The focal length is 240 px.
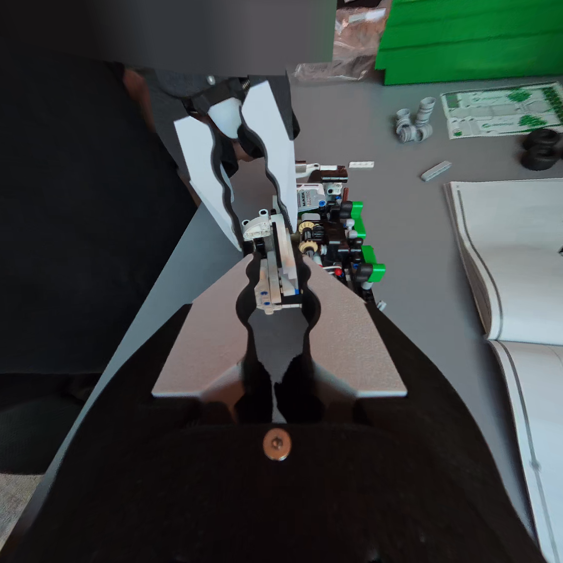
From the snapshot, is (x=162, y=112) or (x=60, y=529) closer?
(x=60, y=529)

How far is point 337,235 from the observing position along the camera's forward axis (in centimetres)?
17.2

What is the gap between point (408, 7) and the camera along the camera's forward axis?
12.63 inches

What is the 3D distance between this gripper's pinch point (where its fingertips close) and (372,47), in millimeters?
500

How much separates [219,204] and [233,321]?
0.119 meters

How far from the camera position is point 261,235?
0.194 metres

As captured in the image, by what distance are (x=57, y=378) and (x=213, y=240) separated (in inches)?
9.80

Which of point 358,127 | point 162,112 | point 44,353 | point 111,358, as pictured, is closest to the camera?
point 162,112

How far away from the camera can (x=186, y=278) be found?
285 mm

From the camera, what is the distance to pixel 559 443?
0.152 m

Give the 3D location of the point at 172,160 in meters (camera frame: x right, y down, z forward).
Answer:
(-0.152, -0.168, 0.328)

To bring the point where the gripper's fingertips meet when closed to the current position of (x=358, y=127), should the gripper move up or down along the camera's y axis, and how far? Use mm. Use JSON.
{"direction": "up", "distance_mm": 227}

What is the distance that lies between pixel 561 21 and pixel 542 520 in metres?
0.532

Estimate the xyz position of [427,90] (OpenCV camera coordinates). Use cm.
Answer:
(23.9, -31.2, 38.5)

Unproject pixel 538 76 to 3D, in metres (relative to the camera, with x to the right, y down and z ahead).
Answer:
(0.382, -0.303, 0.350)

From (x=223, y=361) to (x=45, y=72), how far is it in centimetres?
29.4

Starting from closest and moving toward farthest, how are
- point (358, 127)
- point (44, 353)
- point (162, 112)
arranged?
point (162, 112) → point (44, 353) → point (358, 127)

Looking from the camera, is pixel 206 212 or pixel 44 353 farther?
pixel 206 212

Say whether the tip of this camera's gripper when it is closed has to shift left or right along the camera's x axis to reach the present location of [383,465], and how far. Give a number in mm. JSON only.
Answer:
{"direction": "right", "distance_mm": 21}

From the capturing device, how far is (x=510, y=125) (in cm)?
31.3

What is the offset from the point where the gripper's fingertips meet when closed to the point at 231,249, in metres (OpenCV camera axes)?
(-0.062, -0.025, 0.143)

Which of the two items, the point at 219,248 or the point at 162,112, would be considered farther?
the point at 219,248

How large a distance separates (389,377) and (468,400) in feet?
0.561

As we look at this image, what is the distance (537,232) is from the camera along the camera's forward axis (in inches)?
9.04

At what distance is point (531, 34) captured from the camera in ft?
1.029

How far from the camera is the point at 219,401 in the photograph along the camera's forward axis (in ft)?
0.198

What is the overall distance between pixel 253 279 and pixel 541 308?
0.226m
